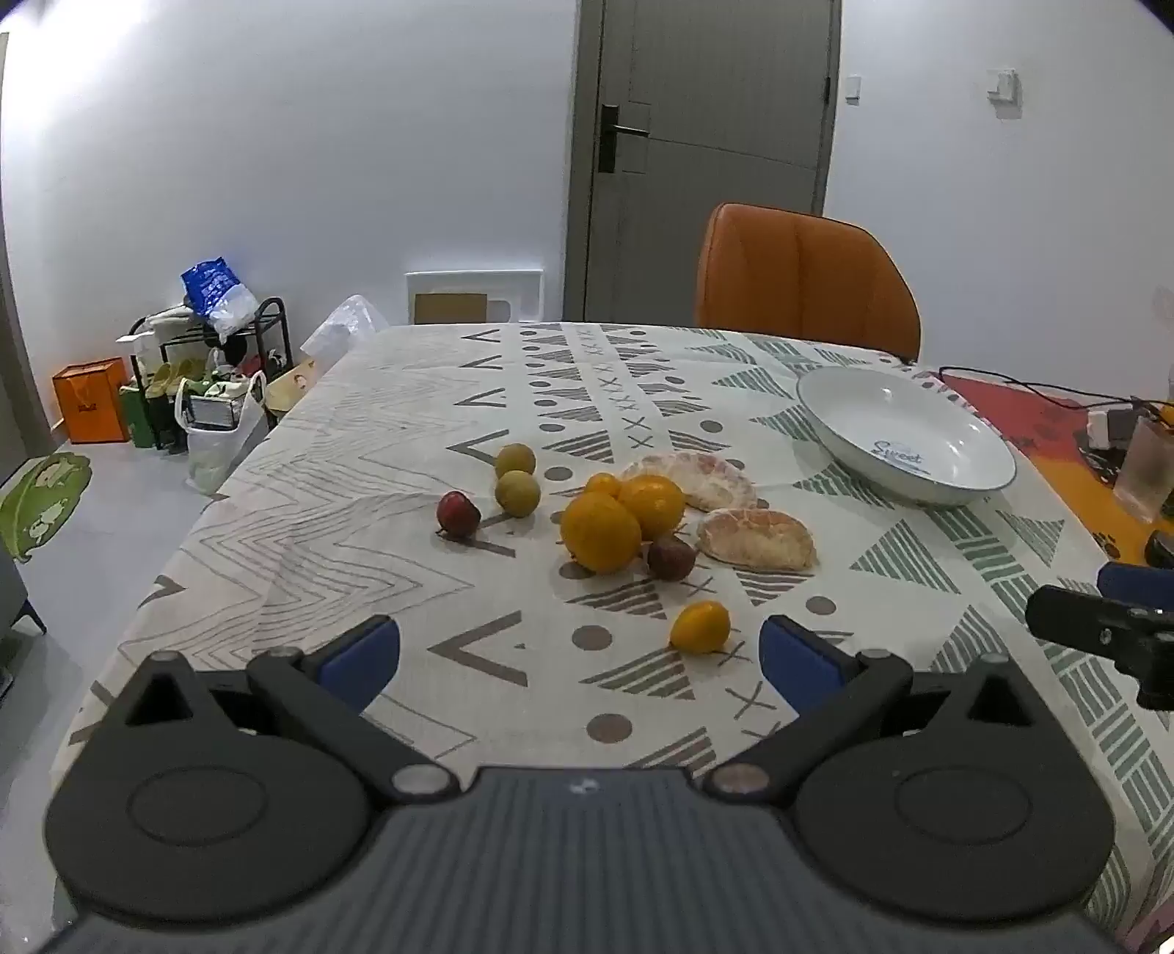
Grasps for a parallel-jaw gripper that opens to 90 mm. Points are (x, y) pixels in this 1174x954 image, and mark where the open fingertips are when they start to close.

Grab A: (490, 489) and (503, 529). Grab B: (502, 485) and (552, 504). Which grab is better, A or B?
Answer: B

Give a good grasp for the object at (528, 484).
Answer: [[489, 496], [550, 503]]

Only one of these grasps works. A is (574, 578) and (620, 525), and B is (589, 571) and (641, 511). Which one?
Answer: A

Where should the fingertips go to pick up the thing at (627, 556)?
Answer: [[544, 536], [656, 564]]

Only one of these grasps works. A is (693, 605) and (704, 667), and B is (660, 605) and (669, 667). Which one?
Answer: A

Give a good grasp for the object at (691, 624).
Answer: [[687, 598], [703, 677]]

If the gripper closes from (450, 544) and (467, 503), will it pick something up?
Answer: Yes

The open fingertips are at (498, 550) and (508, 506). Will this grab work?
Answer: No

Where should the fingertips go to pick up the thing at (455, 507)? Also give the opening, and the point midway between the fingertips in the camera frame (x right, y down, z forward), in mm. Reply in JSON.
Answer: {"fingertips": [[436, 494], [469, 556]], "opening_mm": 60, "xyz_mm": [-73, 18, 300]}

